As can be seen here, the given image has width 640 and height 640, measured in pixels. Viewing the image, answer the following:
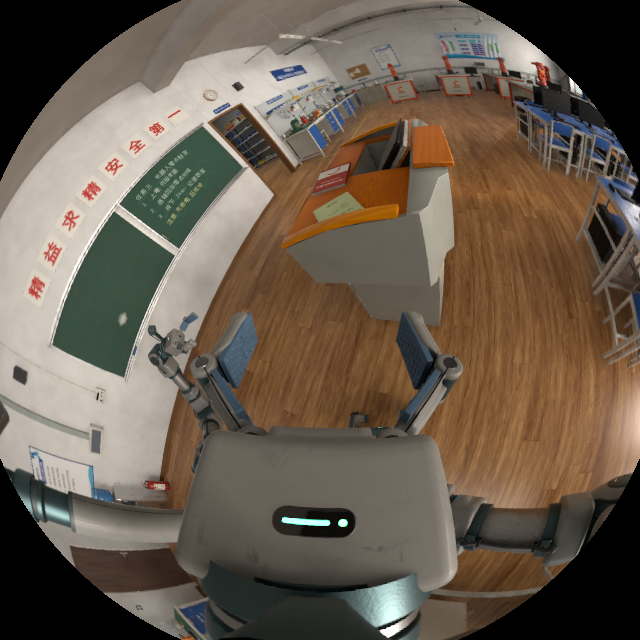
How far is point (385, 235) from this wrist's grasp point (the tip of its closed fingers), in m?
0.576

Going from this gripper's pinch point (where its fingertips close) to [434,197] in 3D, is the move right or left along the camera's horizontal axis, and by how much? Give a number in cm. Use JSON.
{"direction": "right", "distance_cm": 33.9}

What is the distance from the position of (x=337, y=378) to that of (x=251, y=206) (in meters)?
3.355

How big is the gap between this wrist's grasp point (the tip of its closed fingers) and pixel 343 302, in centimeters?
171.1

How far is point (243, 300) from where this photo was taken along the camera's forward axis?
2639 millimetres

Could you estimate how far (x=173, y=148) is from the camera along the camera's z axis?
179.8 centimetres

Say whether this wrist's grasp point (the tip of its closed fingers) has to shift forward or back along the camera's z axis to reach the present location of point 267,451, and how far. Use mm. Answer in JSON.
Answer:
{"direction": "back", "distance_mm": 89}

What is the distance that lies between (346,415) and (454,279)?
1.321 metres

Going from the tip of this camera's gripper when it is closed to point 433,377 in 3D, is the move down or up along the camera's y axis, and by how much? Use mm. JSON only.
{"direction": "down", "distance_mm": 21}

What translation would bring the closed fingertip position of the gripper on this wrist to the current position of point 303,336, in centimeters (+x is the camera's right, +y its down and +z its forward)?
(-15.3, 14.5, 175.6)

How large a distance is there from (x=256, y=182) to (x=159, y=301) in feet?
8.977

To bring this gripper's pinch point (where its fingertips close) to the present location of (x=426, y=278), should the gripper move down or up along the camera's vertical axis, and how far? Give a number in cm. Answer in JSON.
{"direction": "up", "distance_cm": 16.4}

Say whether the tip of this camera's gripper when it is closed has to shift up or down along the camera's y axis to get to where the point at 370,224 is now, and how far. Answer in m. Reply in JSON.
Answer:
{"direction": "up", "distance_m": 0.295}

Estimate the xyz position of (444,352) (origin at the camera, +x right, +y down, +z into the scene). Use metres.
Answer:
(0.842, 0.220, 1.239)

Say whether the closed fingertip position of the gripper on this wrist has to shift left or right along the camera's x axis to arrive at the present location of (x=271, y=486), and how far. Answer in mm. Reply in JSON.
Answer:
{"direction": "left", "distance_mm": 16}

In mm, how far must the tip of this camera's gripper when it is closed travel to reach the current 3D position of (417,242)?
586

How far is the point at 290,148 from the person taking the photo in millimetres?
3651

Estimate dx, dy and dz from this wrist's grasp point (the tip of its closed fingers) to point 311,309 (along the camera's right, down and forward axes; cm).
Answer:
(-8.4, -10.3, 184.2)

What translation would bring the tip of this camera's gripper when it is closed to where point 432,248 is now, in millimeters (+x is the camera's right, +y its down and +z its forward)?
(367, -240, 461)

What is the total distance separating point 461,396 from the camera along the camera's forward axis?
1064 millimetres
